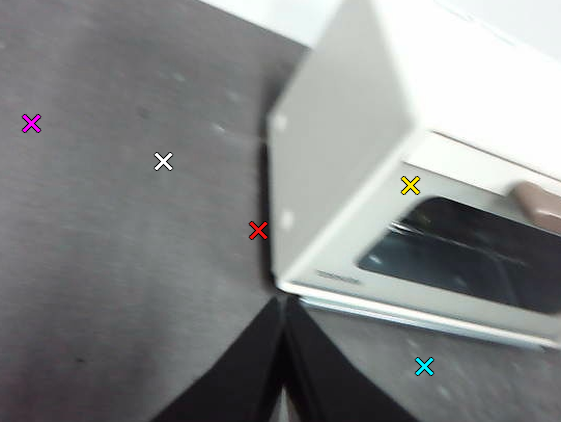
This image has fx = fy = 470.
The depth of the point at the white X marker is 43.7 cm.
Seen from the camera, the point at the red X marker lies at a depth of 43.5 cm.
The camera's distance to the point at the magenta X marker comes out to 39.7 cm.
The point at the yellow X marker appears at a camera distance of 28.4 cm.
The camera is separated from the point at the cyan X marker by 41.7 cm.
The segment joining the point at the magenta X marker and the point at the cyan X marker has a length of 39.5 cm.
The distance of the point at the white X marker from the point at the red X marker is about 10.9 cm.
